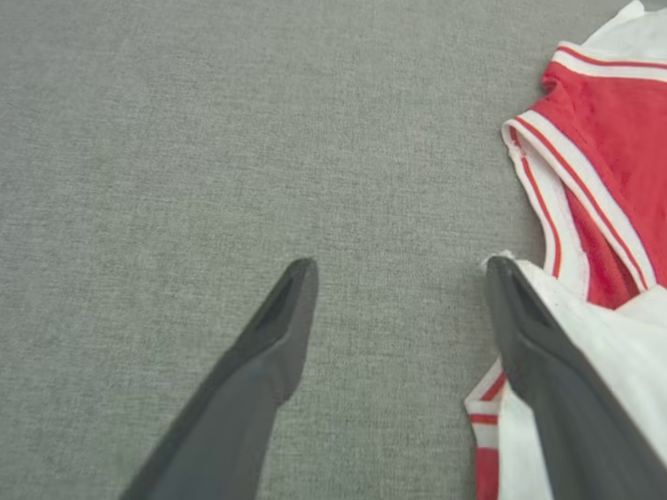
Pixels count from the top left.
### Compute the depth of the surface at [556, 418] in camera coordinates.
About 0.066 m.

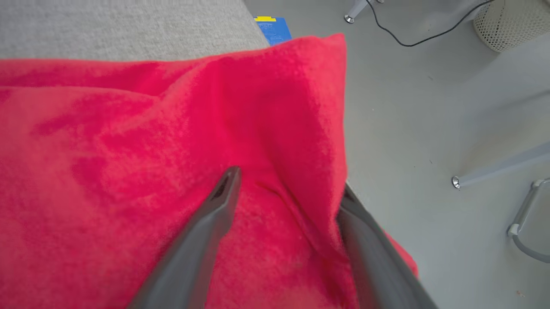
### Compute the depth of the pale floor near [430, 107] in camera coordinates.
About 0.921 m.

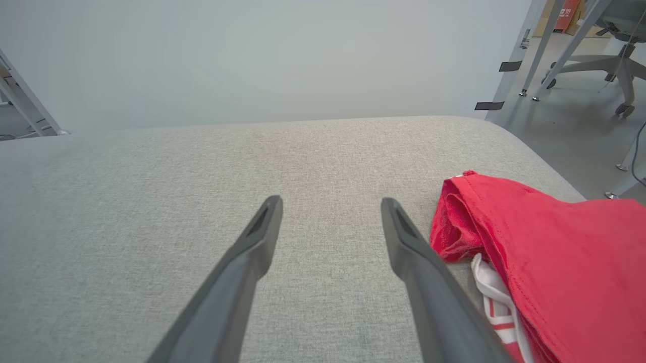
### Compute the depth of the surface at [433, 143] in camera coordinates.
About 0.345 m.

